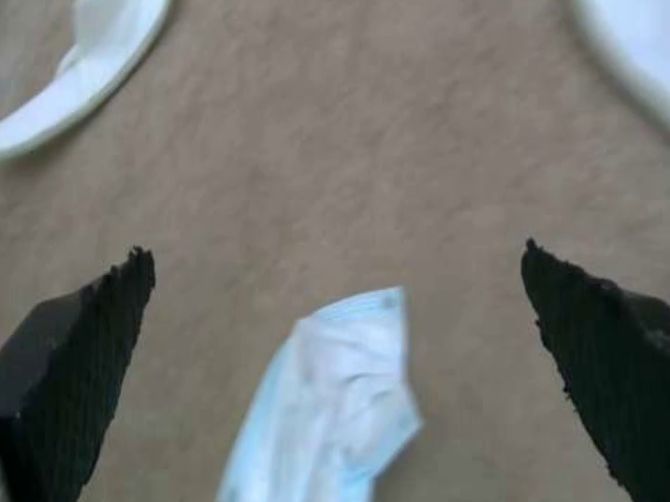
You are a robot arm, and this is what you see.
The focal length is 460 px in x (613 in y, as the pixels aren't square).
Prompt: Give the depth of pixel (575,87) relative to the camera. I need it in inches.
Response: Looking through the camera, pixel (575,87) is about 13.7 in away.

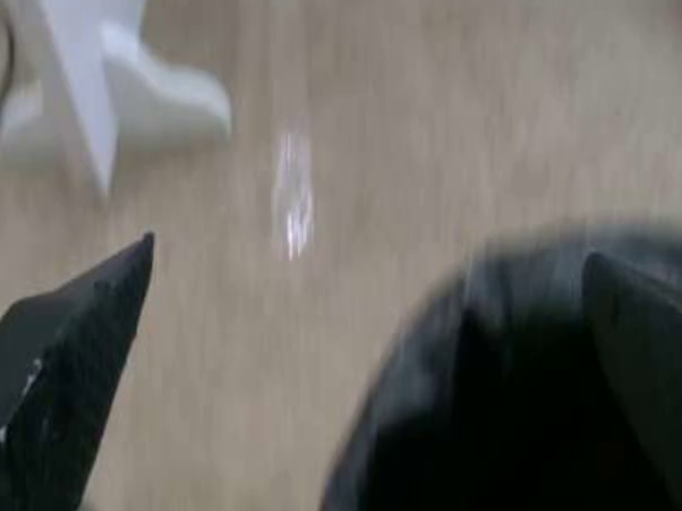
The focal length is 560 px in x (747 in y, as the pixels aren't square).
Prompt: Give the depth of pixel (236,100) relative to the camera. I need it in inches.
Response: Looking through the camera, pixel (236,100) is about 28.8 in away.

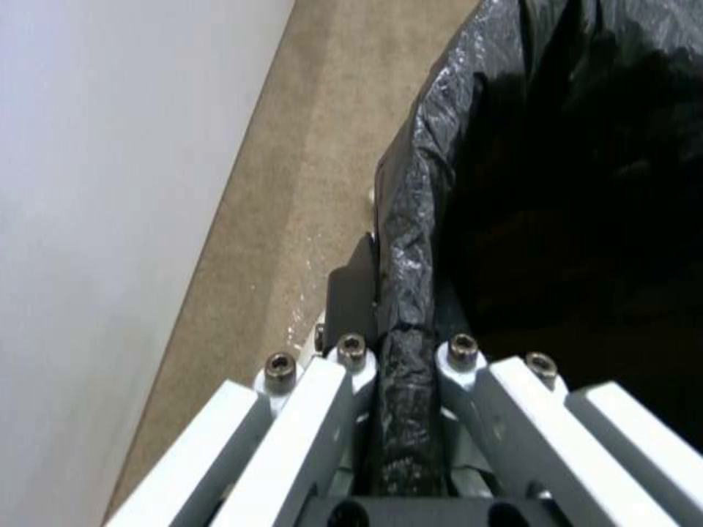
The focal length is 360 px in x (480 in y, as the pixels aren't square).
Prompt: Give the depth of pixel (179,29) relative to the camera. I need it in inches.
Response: Looking through the camera, pixel (179,29) is about 20.8 in away.

